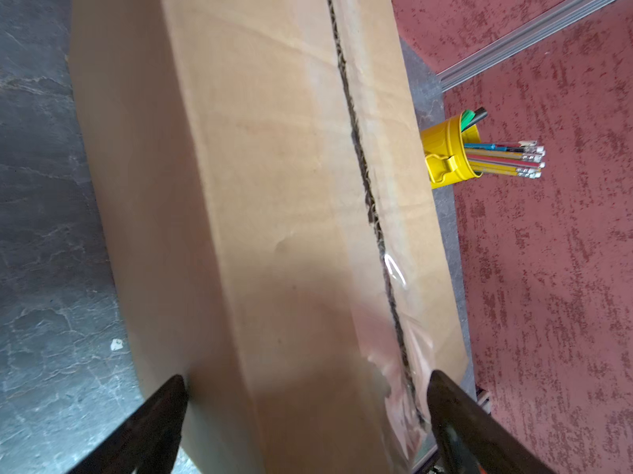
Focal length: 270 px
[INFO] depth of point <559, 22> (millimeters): 562
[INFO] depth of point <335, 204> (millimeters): 93
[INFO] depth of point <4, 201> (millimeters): 146
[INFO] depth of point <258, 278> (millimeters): 68
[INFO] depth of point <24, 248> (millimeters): 149
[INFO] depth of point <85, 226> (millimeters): 169
